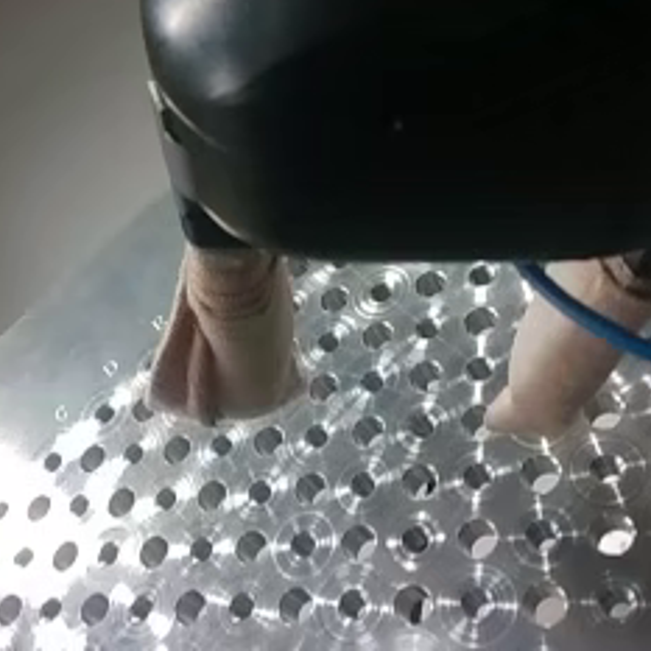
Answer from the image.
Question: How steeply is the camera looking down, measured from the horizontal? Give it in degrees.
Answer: 49

